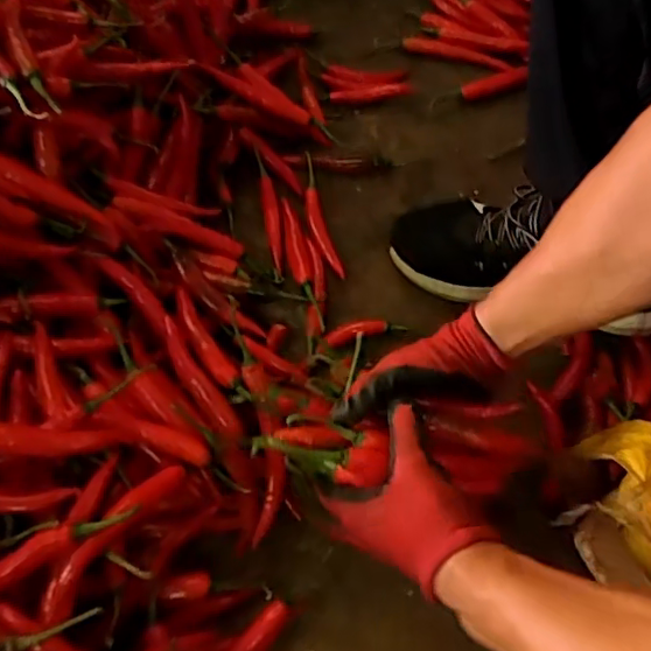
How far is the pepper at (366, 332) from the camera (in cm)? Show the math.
Edges: (325, 341), (406, 325)
Physical size ≈ 8.1 cm
Size in the image = sqrt((406 - 325)^2 + (341 - 325)^2) = 83 px
Focal length ≈ 650 px
Depth = focal length * physical size / size in the image = 650 * 8.1 / 83 = 63.4 cm
